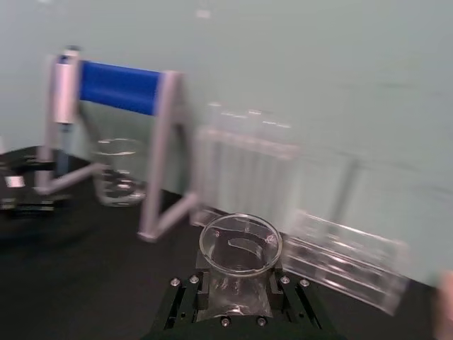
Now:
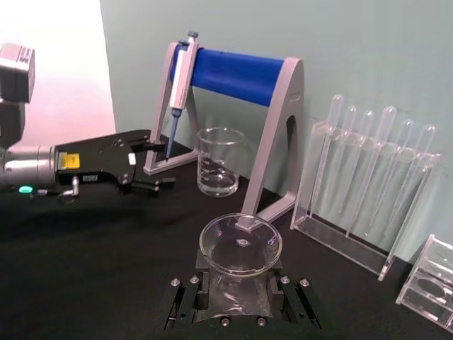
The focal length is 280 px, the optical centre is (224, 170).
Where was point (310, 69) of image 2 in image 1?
[192, 79]
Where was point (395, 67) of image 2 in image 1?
[257, 77]
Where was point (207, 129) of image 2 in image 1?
[102, 142]
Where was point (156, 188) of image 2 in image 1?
[52, 208]
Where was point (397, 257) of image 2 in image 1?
[282, 232]
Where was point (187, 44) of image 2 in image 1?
[67, 57]
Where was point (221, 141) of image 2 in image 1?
[119, 152]
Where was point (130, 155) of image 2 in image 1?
[10, 178]
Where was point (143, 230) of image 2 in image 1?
[40, 254]
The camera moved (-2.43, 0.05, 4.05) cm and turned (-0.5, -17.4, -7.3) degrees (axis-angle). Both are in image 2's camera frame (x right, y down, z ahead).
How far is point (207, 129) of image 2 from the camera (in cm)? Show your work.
In image 1: (102, 142)
Lens distortion: small
Without the rotation = (102, 142) rotated by (0.5, 17.4, 7.3) degrees = (198, 133)
Disparity in x = 198 - 207 = -9 px, too small to triangulate
Estimated depth ≈ 57.3 cm
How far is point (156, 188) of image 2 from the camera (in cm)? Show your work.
In image 1: (52, 208)
Lens distortion: small
Without the rotation = (52, 208) rotated by (0.5, 17.4, 7.3) degrees = (151, 187)
Disparity in x = 151 - 156 = -5 px, too small to triangulate
Estimated depth ≈ 37.2 cm
